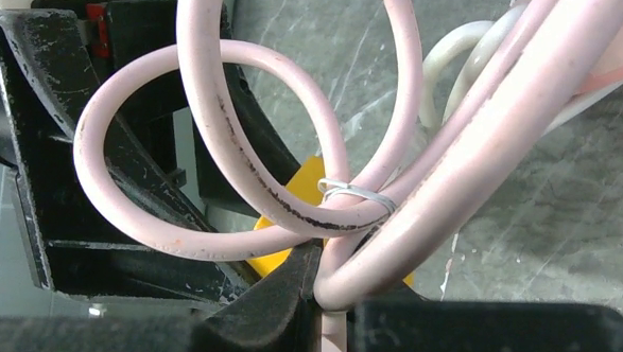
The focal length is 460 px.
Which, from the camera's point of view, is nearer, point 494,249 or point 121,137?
point 121,137

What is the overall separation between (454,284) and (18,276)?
0.37 metres

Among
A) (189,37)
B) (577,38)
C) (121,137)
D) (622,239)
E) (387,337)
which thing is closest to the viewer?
(387,337)

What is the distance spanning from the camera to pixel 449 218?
0.233 ft

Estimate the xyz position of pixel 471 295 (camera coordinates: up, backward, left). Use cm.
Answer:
(-7.3, -27.3, -9.9)

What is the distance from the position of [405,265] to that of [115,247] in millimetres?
129

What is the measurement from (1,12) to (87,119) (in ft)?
0.14

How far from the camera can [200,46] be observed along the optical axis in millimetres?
86

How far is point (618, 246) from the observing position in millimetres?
212

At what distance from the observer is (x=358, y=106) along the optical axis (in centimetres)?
36.1

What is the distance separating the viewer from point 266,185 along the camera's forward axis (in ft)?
0.31

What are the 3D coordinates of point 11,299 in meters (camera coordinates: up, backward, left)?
(-0.108, -0.427, 0.259)

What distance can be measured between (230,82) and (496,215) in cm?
16.8

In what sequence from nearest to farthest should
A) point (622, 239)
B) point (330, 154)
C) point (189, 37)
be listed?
point (189, 37), point (330, 154), point (622, 239)

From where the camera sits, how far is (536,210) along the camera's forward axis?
24.6cm

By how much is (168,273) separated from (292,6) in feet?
1.08

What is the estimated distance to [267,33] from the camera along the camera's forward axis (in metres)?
0.47

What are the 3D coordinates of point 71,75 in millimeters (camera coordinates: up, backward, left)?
(31, -153, 74)

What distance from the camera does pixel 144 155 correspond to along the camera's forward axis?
0.532 ft

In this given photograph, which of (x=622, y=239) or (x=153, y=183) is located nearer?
(x=153, y=183)

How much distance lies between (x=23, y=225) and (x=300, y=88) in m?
0.11

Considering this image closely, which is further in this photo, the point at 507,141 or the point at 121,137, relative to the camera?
the point at 121,137

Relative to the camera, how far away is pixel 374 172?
0.12 metres
